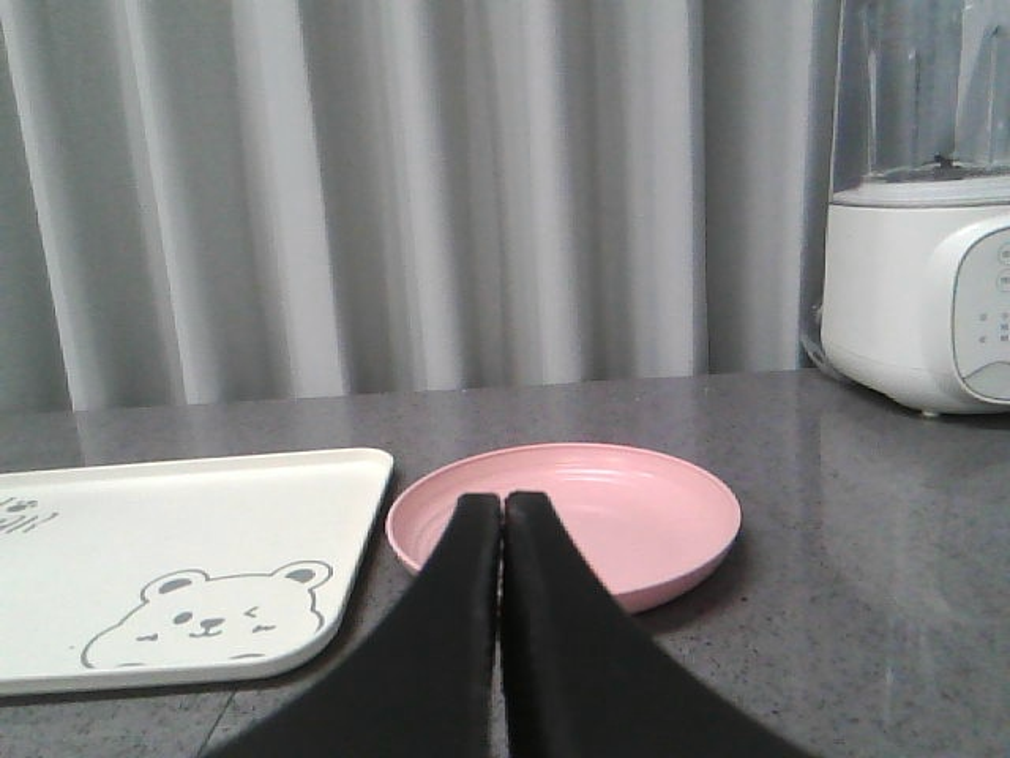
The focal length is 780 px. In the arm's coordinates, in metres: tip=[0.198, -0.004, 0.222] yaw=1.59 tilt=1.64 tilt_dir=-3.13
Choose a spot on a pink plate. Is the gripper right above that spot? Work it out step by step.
Pink plate: pixel (650, 520)
Spot straight below the gripper: below the picture
Offset right in the picture: about 0.079 m
Offset up in the picture: about 0.307 m
Picture right, in the arm's axes = (cos(yaw), sin(yaw)) = (cos(1.59), sin(1.59)) = (-0.019, 1.000)
Picture up, in the arm's axes = (-sin(yaw), cos(yaw)) = (-1.000, -0.019)
Move = offset right * picture right + offset up * picture up = 0.079 * (-0.019, 1.000) + 0.307 * (-1.000, -0.019) = (-0.309, 0.073) m
Target = tip + move = (0.198, -0.004) + (-0.309, 0.073) = (-0.111, 0.069) m
Length of the move = sqrt((-0.309)^2 + 0.073^2) = 0.318 m
Lined up (within 0.02 m)? 0.318 >= 0.02, so no
